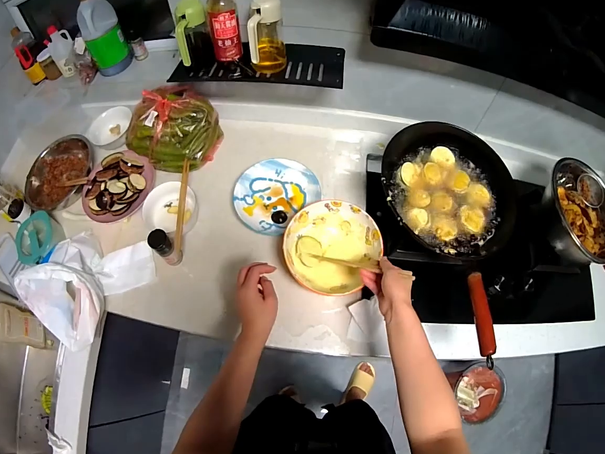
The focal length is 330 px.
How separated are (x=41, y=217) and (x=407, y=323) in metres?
0.922

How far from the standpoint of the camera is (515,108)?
2.374 ft

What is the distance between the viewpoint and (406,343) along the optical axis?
441 millimetres

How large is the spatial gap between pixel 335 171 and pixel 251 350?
0.515m

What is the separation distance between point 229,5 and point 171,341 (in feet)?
4.203

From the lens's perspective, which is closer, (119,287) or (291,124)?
(119,287)

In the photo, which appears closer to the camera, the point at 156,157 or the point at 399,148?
the point at 399,148

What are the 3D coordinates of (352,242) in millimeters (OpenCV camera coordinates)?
(110, 33, 708)

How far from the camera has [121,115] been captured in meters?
0.865

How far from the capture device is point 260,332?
48.3 centimetres

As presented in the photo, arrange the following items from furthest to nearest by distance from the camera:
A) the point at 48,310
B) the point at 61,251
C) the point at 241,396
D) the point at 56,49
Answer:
1. the point at 56,49
2. the point at 61,251
3. the point at 48,310
4. the point at 241,396

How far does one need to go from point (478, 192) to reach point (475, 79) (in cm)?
29.2

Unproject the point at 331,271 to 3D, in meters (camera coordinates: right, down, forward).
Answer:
(0.062, 0.095, 0.686)

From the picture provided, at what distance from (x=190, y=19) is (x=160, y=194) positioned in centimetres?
43.3

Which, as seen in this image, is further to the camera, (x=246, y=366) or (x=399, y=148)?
(x=399, y=148)

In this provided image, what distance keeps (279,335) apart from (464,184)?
0.534 m

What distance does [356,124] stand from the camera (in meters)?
0.884

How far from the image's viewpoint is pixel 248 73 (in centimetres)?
65.3

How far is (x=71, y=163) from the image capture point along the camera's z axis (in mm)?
784

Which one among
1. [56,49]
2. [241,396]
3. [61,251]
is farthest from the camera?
[56,49]

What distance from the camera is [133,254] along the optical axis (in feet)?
2.341

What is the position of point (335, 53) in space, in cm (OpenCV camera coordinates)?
(8.2, -40.3, 67.4)

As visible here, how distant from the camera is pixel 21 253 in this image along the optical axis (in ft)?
2.047
